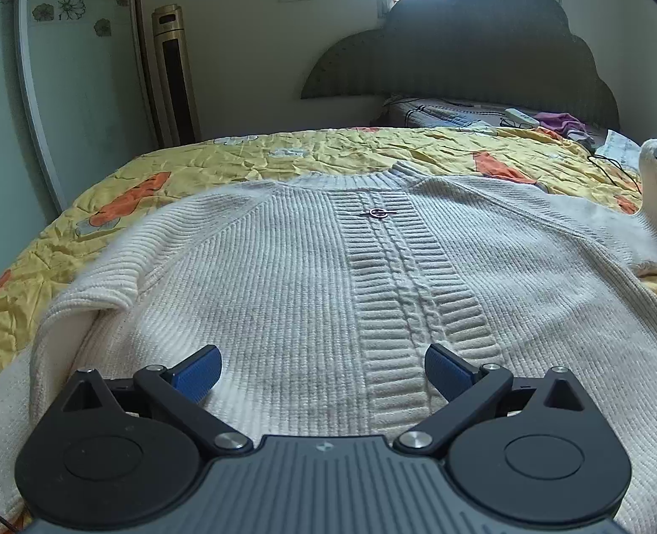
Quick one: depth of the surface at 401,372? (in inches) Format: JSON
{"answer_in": 6.6}

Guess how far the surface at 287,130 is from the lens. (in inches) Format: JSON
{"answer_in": 54.6}

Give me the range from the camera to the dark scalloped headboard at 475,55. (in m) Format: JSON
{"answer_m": 1.180}

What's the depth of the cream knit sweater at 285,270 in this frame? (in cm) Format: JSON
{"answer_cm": 24.9}

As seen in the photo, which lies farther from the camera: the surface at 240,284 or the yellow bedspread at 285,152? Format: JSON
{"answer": "yellow bedspread at 285,152"}

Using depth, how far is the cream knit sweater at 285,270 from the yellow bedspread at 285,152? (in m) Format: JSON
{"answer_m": 0.363}

